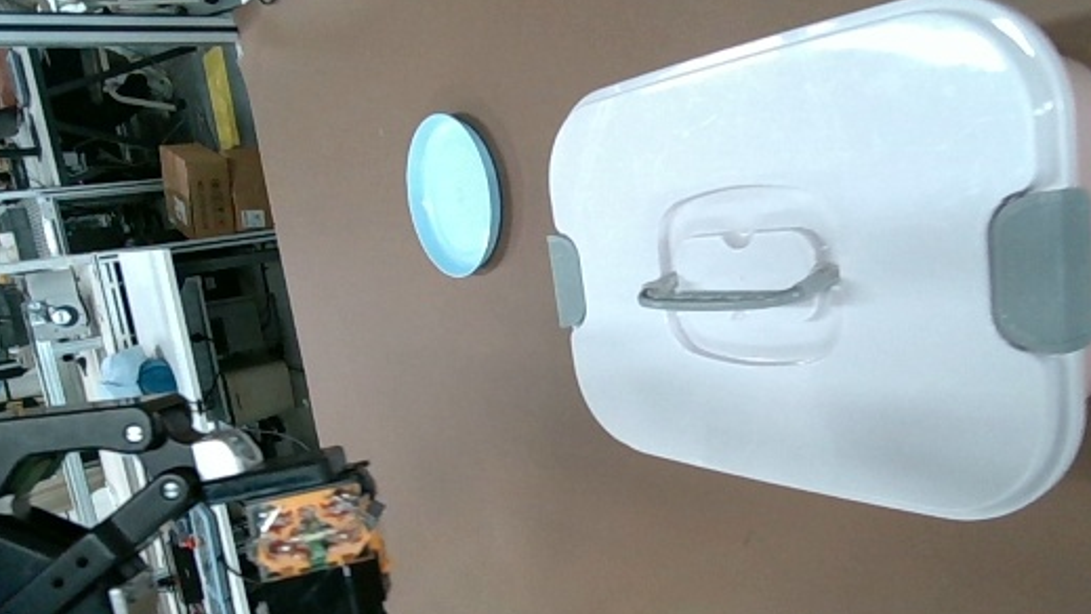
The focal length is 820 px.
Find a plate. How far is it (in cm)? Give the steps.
Pixel: (450, 167)
Edge pixels: (455, 118), (455, 276)
Span in pixels = 276 − 118 = 158 px
True span ≈ 18.4 cm
Distance from the camera = focal length × true span / span in pixels = 820 × 18.4 / 158 = 95.5 cm
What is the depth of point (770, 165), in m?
0.415
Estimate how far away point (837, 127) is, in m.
0.380
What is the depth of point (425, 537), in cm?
124.5
